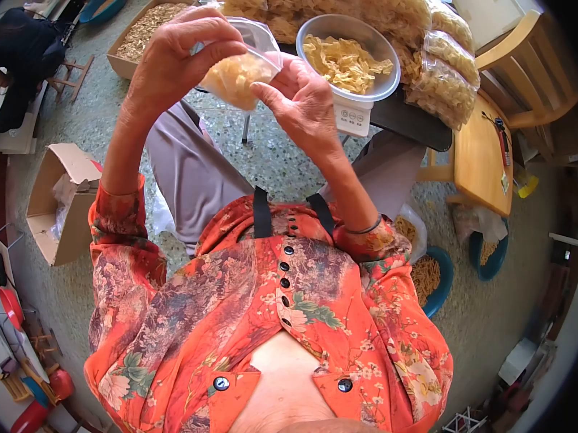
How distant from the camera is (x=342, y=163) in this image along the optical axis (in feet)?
0.804

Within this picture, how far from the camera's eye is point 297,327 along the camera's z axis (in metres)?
0.190

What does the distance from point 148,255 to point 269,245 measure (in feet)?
0.580

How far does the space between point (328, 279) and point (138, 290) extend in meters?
0.234

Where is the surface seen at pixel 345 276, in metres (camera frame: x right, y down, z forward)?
(0.078, 0.082, 0.289)

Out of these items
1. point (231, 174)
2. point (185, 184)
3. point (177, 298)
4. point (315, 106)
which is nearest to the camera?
point (315, 106)

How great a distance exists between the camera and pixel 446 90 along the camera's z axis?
0.293m

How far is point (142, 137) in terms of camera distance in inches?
7.13

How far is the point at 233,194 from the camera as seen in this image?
0.447 m

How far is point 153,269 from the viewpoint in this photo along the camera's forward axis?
0.911 ft

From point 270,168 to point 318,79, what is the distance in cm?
67.6

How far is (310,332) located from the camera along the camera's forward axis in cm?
18.8

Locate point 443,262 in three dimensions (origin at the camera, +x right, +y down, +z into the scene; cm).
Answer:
(78.1, 23.0, 90.2)

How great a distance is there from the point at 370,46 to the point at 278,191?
634mm

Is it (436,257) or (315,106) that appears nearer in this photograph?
(315,106)

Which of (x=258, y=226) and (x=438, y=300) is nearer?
(x=258, y=226)

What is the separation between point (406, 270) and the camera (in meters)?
0.297

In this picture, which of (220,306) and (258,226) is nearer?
(220,306)

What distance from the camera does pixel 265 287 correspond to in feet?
0.748

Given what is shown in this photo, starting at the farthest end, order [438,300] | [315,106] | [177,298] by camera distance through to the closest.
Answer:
1. [438,300]
2. [177,298]
3. [315,106]

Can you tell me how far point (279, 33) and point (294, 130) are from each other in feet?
0.853

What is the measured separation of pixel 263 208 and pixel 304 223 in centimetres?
11.1

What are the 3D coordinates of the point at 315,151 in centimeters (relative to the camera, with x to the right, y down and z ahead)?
(2.9, -6.9, 23.0)
